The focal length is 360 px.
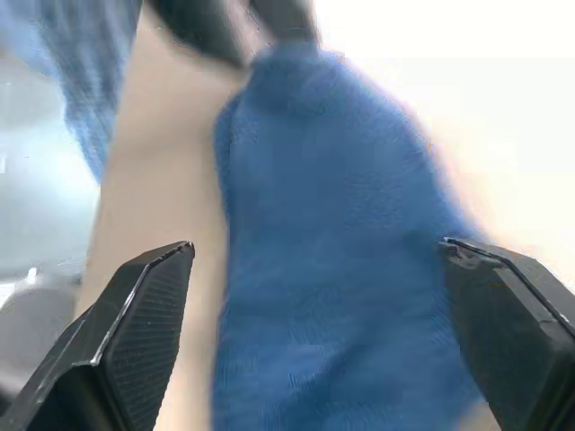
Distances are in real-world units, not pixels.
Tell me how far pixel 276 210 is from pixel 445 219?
58 mm

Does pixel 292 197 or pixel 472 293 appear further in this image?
pixel 292 197

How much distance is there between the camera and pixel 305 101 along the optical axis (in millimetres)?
143

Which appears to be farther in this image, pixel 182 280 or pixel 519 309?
pixel 182 280

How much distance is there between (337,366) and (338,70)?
0.11 meters

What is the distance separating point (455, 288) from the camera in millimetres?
87

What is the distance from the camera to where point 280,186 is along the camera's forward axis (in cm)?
13.4

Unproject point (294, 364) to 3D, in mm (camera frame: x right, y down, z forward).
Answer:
(4, 45, 107)

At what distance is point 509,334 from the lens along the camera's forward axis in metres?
0.07

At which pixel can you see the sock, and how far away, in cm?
(333, 260), 12.1 cm

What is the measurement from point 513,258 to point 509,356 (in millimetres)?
21

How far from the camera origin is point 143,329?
6.8cm

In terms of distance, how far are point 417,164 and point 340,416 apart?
86 mm

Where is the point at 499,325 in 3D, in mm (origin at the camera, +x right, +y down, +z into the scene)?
(43, 22, 70)

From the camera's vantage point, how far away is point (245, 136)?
0.14m

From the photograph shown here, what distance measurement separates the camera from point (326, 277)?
0.389 feet

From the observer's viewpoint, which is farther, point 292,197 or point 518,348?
point 292,197

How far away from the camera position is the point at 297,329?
11.2cm
